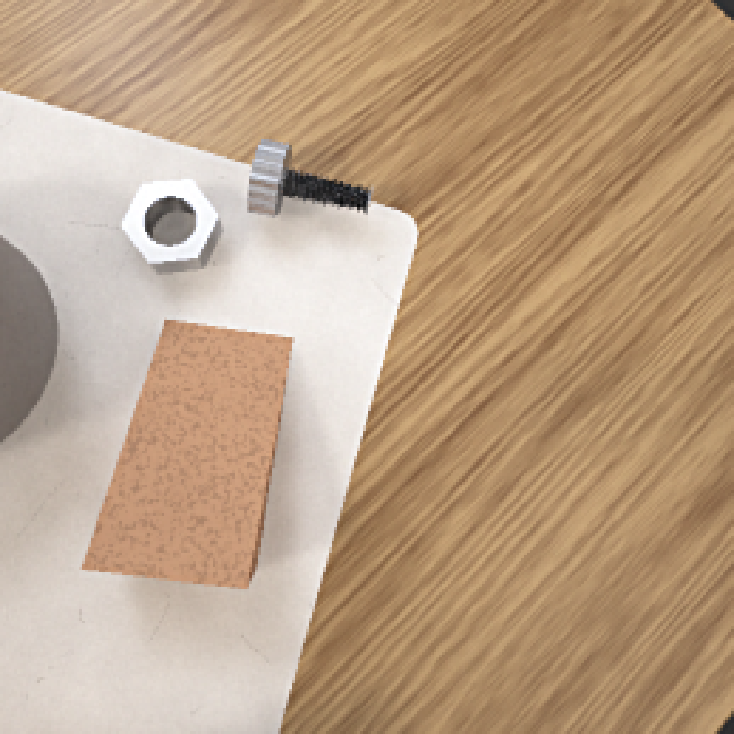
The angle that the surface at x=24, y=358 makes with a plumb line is 0°.
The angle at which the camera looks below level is 81°.
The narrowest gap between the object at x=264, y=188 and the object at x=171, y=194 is 0.9 cm.
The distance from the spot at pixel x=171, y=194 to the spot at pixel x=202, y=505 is 9.5 cm.
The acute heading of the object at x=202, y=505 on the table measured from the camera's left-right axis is 82°.
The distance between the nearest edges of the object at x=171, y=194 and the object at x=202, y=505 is 1.5 cm.
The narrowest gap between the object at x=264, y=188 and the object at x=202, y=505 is 3.7 cm.
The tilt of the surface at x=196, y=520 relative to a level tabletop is 26°.
